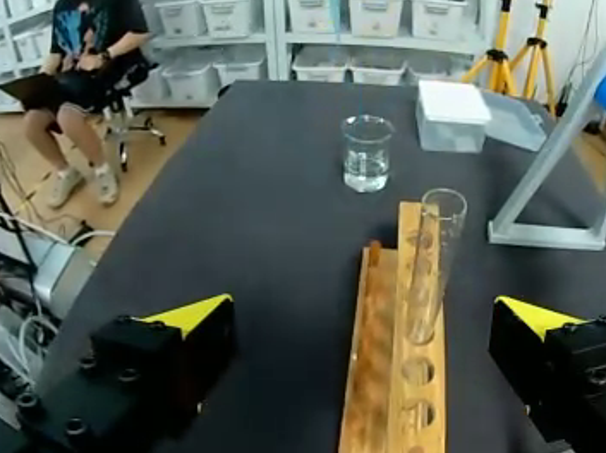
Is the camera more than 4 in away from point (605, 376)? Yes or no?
No.
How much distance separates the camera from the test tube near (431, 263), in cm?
17.0 cm.
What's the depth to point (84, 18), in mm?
1216 mm.
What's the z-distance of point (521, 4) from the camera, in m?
1.609 m.
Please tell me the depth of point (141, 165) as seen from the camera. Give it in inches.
74.3 in.
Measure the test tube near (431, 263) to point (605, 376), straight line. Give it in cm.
11.6 cm.
